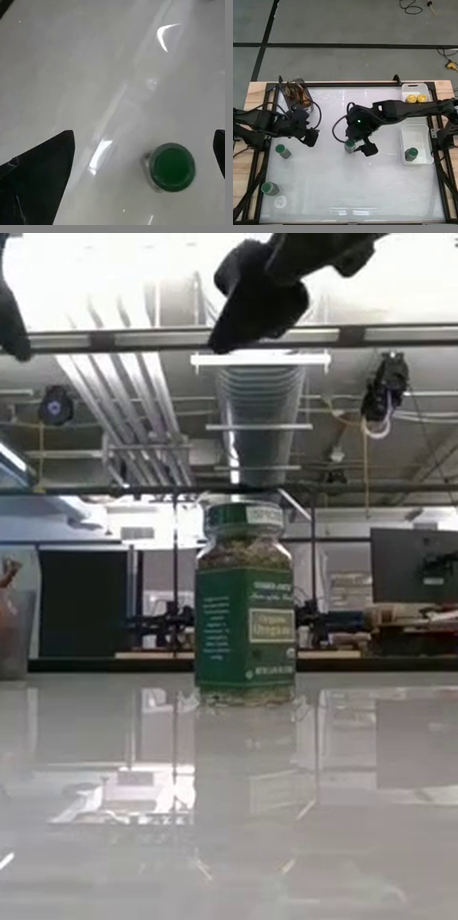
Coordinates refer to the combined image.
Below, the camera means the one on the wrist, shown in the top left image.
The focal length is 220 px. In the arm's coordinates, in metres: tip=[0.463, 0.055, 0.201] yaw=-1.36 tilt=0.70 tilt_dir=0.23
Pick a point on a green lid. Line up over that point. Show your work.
Green lid: at (173, 167)
Going straight down, the gripper lands at: (139, 167)
Gap right in the picture ≈ 0.027 m
Gap up in the picture ≈ -0.006 m
Picture right, in the arm's axes = (cos(yaw), sin(yaw)) = (cos(-1.36), sin(-1.36)) = (0.209, -0.978)
Picture up, in the arm's axes = (-sin(yaw), cos(yaw)) = (0.978, 0.209)
Move = gap right × picture right + gap up × picture up = 0.027 × (0.209, -0.978) + (-0.006) × (0.978, 0.209) = (0.000, -0.028) m
Goal = tip + move = (0.463, 0.055) + (0.000, -0.028) = (0.463, 0.027) m
Length of the move = √(0.000² + (-0.028)²) = 0.028 m
Lined up to begin with (within 0.02 m)? 0.028 ≥ 0.02, so no
